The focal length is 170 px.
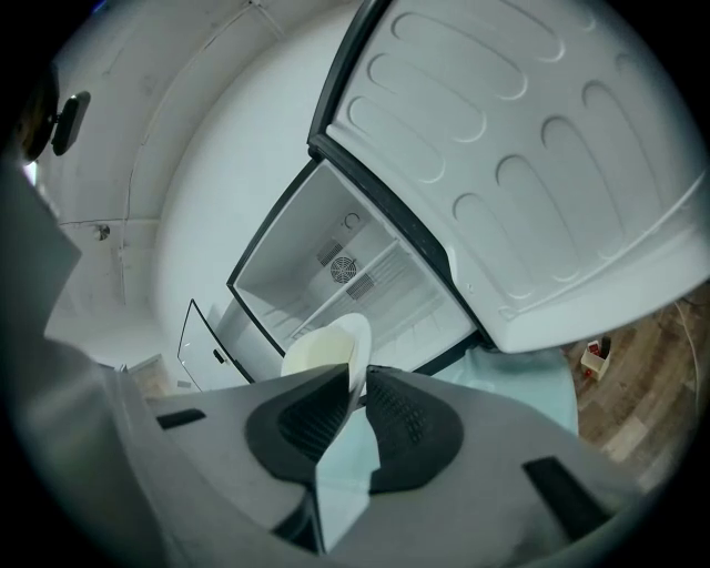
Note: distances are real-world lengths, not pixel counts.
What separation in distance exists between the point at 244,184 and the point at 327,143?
3.138ft

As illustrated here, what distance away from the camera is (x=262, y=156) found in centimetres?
75.2

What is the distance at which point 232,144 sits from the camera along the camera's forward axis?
0.78 meters

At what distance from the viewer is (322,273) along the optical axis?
20.69 inches

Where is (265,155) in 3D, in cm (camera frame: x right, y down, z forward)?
(-51.0, -70.8, 74.6)

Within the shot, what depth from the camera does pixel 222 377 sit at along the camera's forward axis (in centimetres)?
103.5

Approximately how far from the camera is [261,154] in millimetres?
750

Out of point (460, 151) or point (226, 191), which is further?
point (226, 191)

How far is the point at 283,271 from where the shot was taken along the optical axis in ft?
1.65

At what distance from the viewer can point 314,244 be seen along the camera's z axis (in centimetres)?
50.6

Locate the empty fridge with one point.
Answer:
[344,277]

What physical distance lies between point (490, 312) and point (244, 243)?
112.6cm

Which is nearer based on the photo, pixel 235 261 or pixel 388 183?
pixel 388 183

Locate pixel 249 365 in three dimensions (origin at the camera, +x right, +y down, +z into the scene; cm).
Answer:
(-100.9, 79.3, 132.6)

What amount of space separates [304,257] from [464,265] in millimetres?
458

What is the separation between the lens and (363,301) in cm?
51.3

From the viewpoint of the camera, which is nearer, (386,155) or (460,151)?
(460,151)

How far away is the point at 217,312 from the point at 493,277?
60.88 inches
